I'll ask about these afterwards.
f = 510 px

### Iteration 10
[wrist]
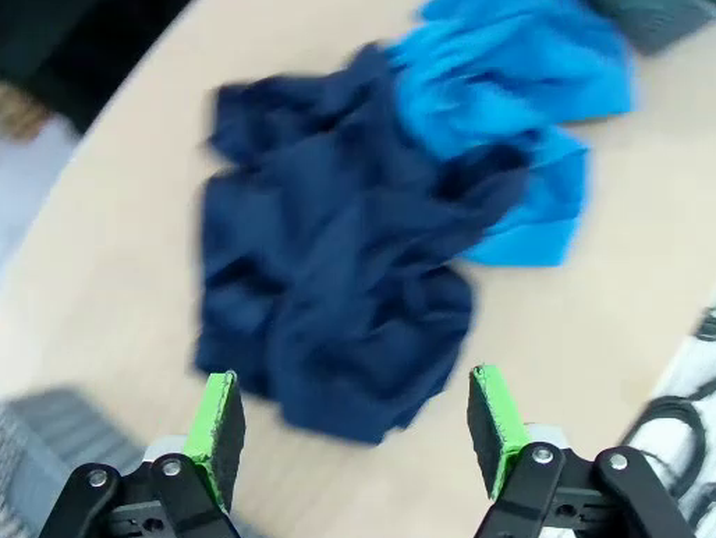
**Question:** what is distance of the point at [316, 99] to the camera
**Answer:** 382 millimetres


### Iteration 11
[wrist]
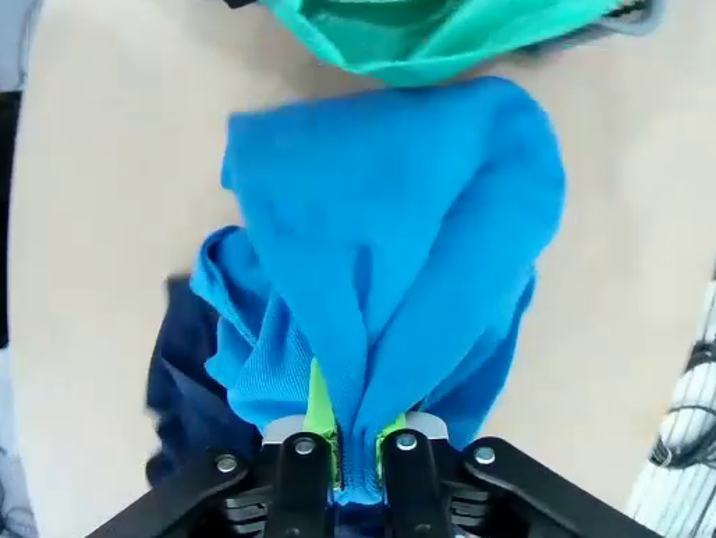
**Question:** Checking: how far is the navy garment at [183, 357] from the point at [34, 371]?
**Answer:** 159 millimetres

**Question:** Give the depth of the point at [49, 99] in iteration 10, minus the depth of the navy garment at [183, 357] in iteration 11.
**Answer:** 188 millimetres

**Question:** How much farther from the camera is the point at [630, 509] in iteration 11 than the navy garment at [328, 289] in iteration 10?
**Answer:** 231 millimetres

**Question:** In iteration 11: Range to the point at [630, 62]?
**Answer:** 326 millimetres

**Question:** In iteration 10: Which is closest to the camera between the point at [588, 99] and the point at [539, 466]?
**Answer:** the point at [539, 466]

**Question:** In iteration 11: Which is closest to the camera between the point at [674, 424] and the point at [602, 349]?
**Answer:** the point at [602, 349]

